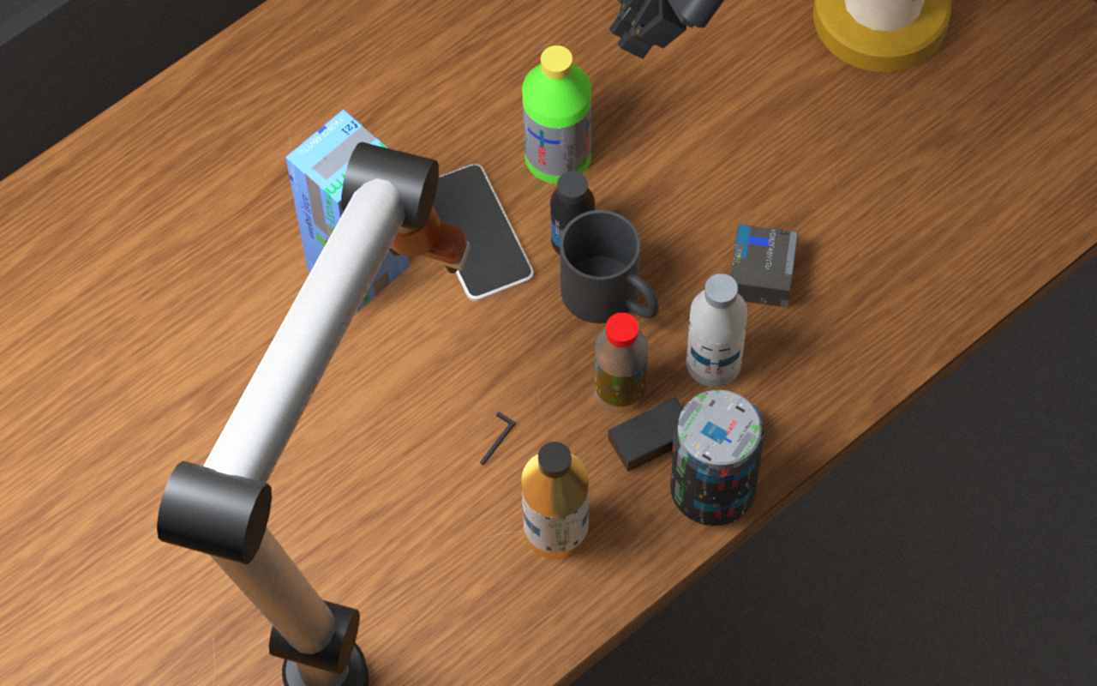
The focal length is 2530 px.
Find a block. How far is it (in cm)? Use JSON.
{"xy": [646, 435], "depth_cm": 241.0}
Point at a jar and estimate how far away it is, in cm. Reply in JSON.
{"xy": [716, 458], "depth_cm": 227.2}
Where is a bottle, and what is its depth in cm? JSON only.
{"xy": [555, 502], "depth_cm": 227.1}
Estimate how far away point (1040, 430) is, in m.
3.433
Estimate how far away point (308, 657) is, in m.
2.187
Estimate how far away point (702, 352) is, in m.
2.404
